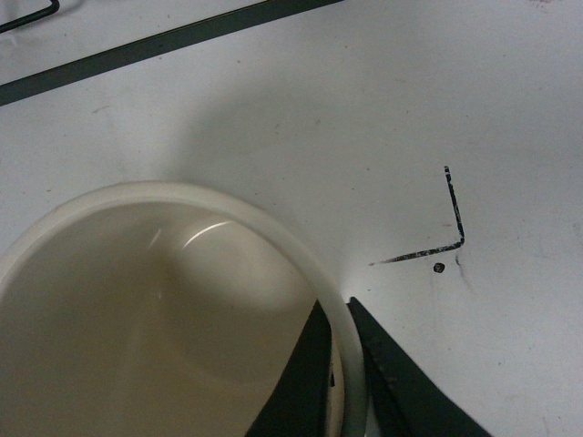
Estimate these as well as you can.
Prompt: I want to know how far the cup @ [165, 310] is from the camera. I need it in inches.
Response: Roughly 6.0 in from the viewpoint.

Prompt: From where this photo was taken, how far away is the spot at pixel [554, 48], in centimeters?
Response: About 15.2 cm.

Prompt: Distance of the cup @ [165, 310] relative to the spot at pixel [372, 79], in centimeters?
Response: Straight line: 13.5 cm.

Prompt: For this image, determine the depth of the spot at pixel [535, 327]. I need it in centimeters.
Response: Looks like 15.2 cm.

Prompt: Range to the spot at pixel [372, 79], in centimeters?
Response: The camera is 16.2 cm from the spot at pixel [372, 79].

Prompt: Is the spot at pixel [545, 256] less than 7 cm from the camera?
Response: no

